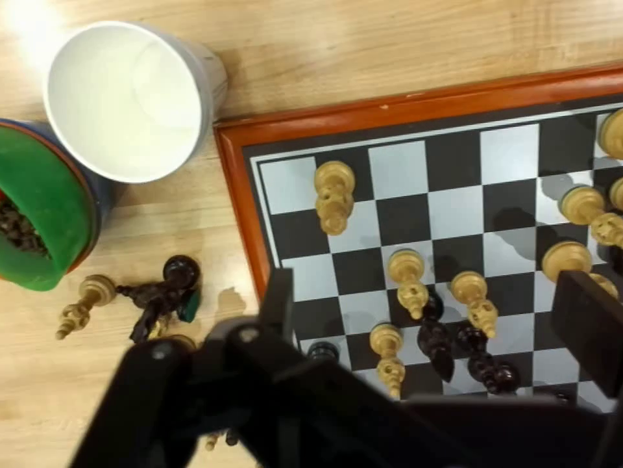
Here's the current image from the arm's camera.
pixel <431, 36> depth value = 32.0 cm
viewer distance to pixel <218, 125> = 34.4 cm
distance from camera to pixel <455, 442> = 7.3 cm
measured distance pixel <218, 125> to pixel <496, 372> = 28.8 cm
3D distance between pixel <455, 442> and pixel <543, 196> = 31.2 cm
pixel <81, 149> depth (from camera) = 25.6 cm
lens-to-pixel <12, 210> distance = 34.6 cm
